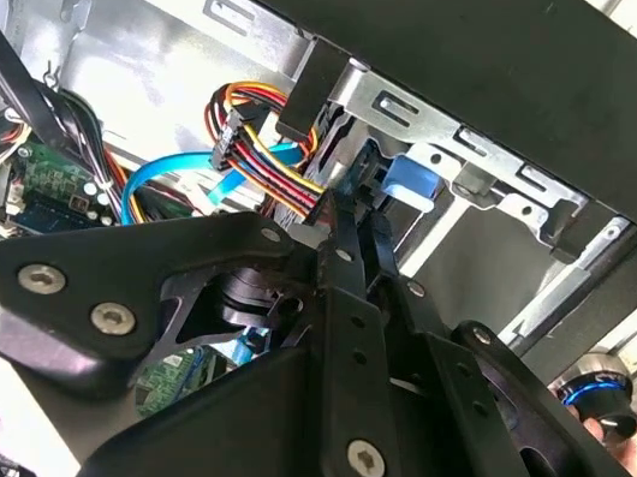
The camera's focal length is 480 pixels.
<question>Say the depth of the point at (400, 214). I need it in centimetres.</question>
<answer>16.0</answer>
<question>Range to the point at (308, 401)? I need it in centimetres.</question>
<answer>7.3</answer>
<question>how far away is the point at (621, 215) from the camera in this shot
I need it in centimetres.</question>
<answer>13.8</answer>
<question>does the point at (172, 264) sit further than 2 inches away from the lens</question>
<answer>yes</answer>
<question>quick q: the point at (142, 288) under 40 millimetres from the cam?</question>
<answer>no</answer>
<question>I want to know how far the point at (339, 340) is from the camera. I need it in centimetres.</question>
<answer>8.2</answer>
